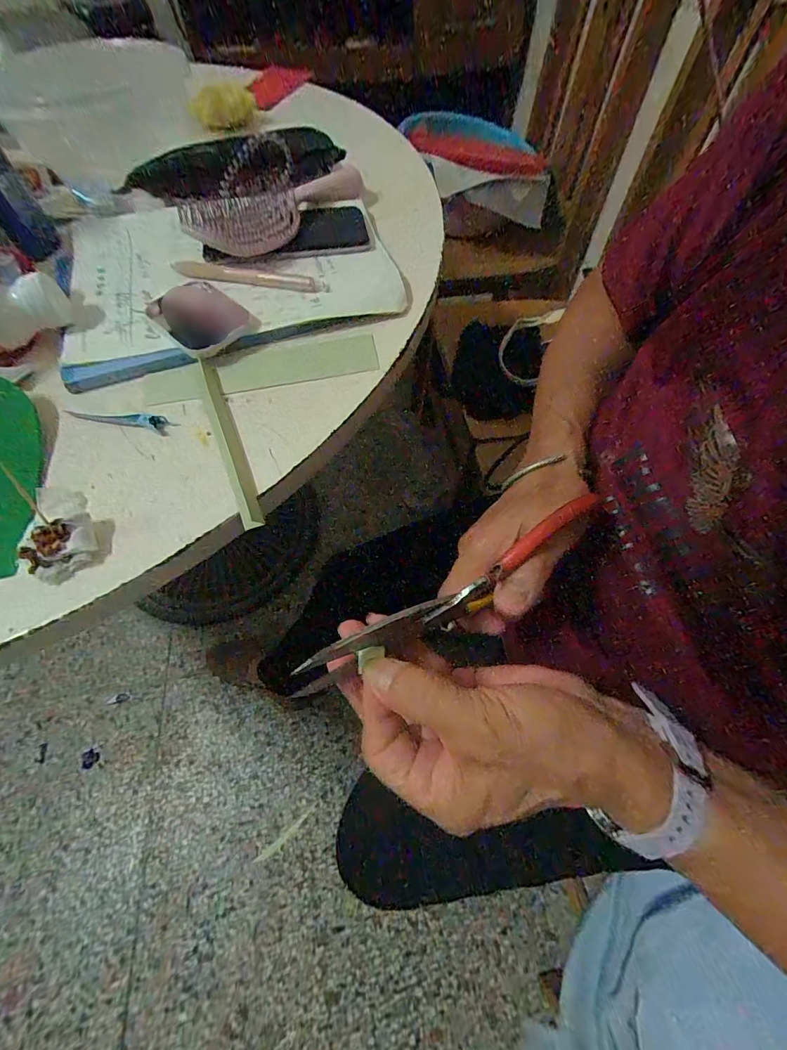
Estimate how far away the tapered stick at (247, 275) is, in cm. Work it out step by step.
Edges: (173, 267), (322, 288)
Actual size across the view ≈ 14.0 cm
Size in the image = sqrt((322 - 173)^2 + (288 - 267)^2) = 150 px
Focal length ≈ 410 px
Distance = focal length * actual size / size in the image = 410 * 14.0 / 150 = 38.3 cm
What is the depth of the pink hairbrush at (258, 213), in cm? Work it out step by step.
Edges: (181, 228), (363, 183)
Actual size across the view ≈ 19.0 cm
Size in the image = sqrt((363 - 181)^2 + (228 - 183)^2) = 187 px
Distance = focal length * actual size / size in the image = 410 * 19.0 / 187 = 41.7 cm
